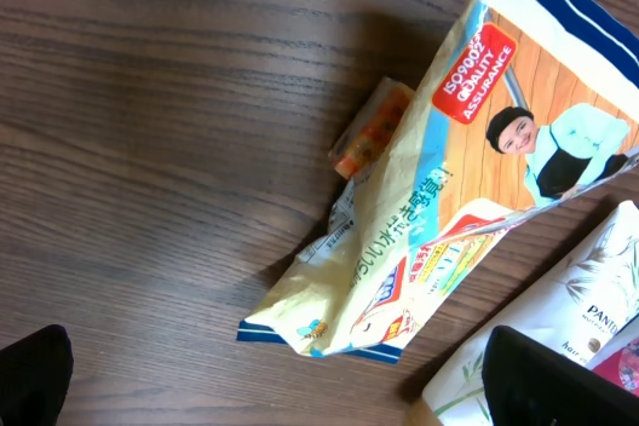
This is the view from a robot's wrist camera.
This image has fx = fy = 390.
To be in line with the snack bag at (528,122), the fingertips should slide 9.4 cm to the right.
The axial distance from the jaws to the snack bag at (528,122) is 7.0 cm.
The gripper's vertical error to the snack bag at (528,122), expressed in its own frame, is 3.8 cm up.
